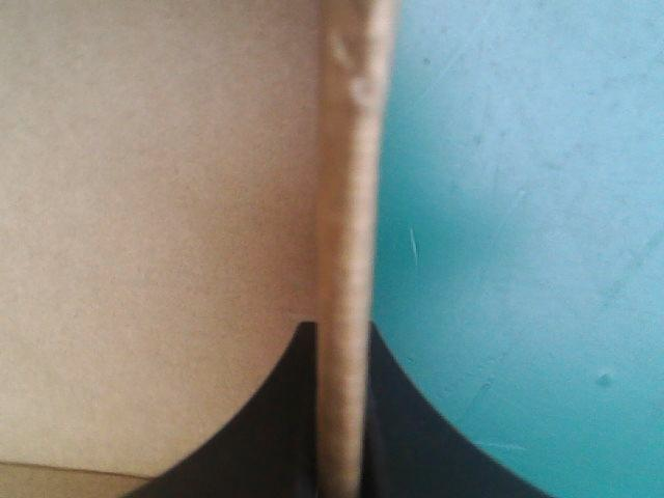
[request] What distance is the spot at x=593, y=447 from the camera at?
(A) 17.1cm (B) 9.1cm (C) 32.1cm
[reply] A
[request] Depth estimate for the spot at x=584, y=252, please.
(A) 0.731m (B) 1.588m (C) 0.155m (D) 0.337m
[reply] C
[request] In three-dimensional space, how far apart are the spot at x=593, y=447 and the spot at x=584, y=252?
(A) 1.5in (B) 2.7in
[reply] B
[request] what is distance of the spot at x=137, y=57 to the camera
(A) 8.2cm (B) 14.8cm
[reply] B
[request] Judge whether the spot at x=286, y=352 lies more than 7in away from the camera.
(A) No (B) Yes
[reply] A
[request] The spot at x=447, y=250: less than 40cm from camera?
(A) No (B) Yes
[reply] B
